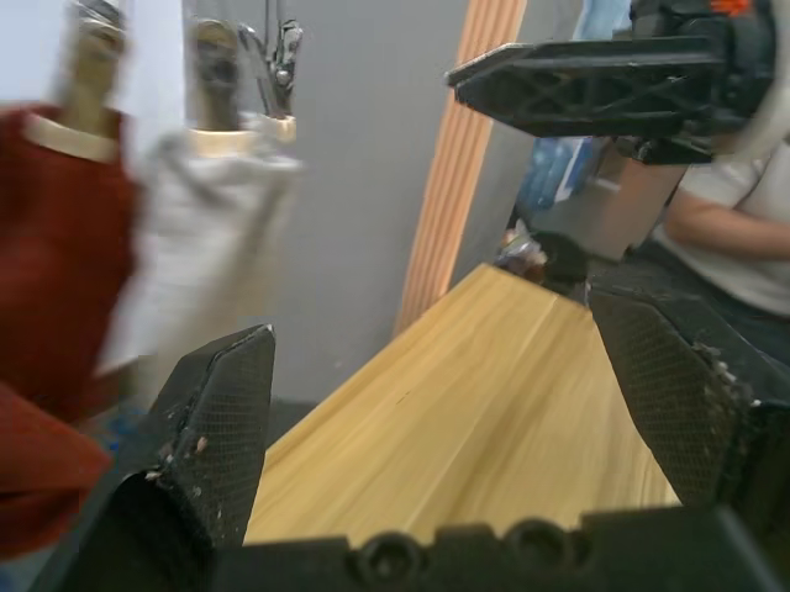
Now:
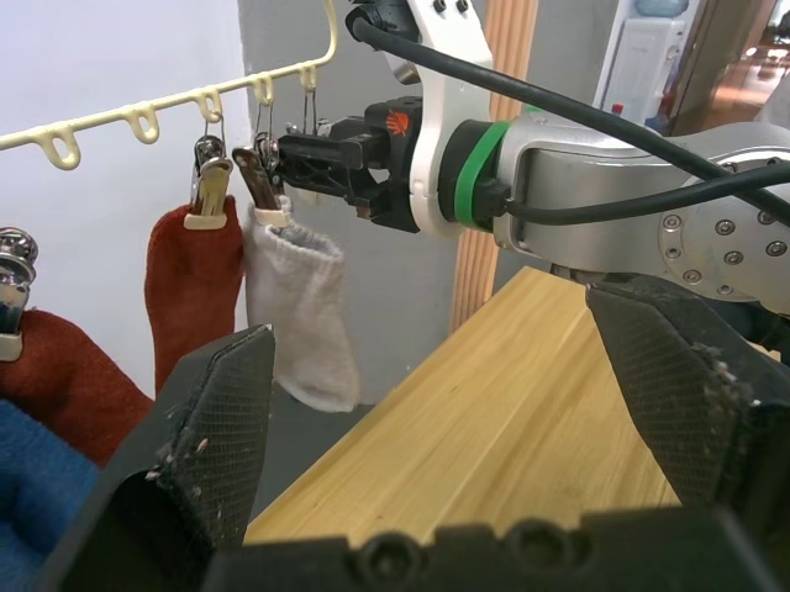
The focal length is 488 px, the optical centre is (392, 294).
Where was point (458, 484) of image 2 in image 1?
[413, 509]
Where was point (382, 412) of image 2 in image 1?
[321, 417]
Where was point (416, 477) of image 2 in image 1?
[363, 501]
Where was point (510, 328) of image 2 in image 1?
[467, 329]
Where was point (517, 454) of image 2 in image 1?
[480, 474]
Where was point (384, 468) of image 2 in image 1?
[323, 488]
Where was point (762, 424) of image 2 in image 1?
on the gripper
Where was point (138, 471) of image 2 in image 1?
on the gripper
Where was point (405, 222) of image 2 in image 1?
moved
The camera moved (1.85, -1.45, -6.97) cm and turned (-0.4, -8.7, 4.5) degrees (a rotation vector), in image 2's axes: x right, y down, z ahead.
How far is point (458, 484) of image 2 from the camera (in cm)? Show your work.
Match in image 1: (413, 509)
Lens distortion: small
Without the rotation = (413, 509) rotated by (0.4, 8.7, -4.5) degrees = (505, 504)
Parallax in x = 505 - 458 = 47 px
Pixels from centre = 505 - 392 = 113 px
Depth = (focal length × move right - pixels from centre × move ahead) / parallax = (488 × 1.85 - 113 × (-6.97)) / 47 = (902.8 - (-787.61)) / 47 = 1690.41 / 47 = 36.0 cm
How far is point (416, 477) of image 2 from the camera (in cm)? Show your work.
Match in image 1: (363, 501)
Lens distortion: small
Without the rotation = (363, 501) rotated by (0.4, 8.7, -4.5) degrees = (453, 497)
Parallax in x = 453 - 416 = 37 px
Pixels from centre = 453 - 392 = 61 px
Depth = (focal length × move right - pixels from centre × move ahead) / parallax = (488 × 1.85 - 61 × (-6.97)) / 37 = (902.8 - (-425.17)) / 37 = 1327.97 / 37 = 35.9 cm
